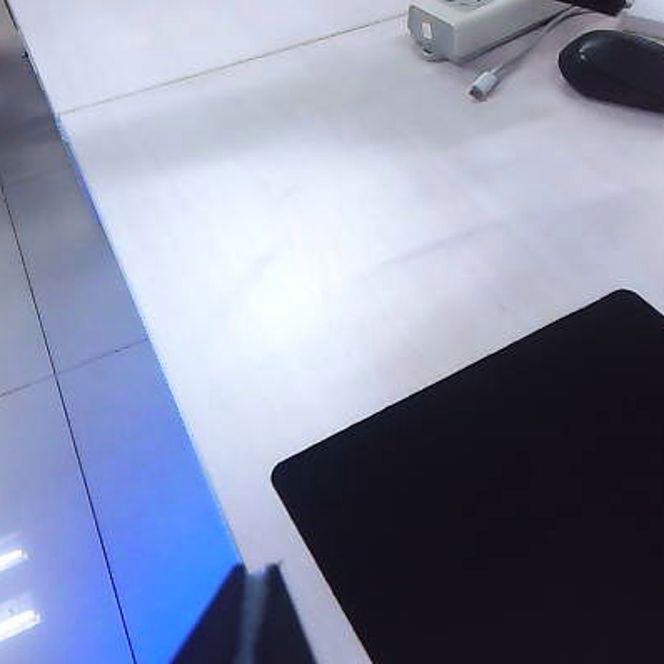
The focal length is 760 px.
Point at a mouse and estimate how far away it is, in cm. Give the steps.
Position in the image: (631, 70)
Opposite edges: (623, 105), (637, 35)
Apparent size = √((637 - 623)² + (105 - 35)²) = 71 px
Actual size ≈ 5.2 cm
Depth = focal length × actual size / apparent size = 760 × 5.2 / 71 = 55.7 cm
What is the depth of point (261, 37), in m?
0.643
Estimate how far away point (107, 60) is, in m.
0.632
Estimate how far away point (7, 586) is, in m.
1.125
